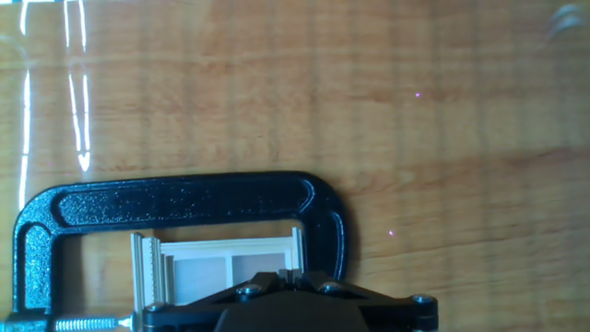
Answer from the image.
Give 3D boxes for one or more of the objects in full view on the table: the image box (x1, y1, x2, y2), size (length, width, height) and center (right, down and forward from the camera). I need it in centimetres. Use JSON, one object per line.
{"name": "white miniature window frame", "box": [131, 227, 304, 314], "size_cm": [14.7, 6.5, 2.2], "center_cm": [-6.7, 8.9, 37.7]}

